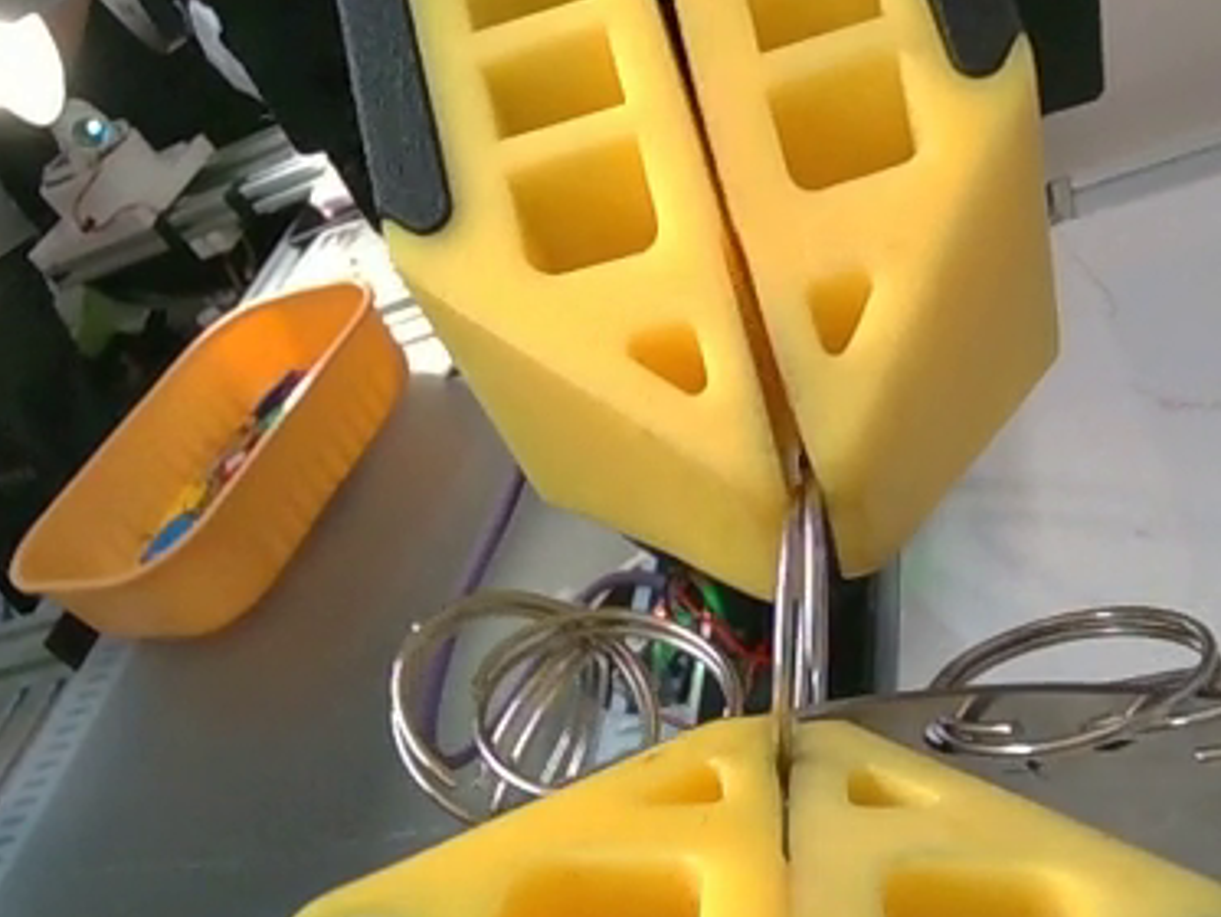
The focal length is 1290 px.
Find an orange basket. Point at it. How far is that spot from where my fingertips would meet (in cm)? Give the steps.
Where the fingertips would meet: at (794, 784), depth ≈ 9.4 cm
Orange basket: at (204, 424), depth ≈ 83.1 cm
Forward = object depth − fingertip depth = 83.1 − 9.4 = 73.7 cm
Right of the fingertips ≈ -37.2 cm
Down from the fingertips ≈ 3.1 cm
Straight-line distance = √(forward² + right² + down²) = √(73.7² + (-37.2)² + 3.1²) = 82.6 cm
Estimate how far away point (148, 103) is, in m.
1.299
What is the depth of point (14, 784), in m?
0.672
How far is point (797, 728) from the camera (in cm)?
8.8
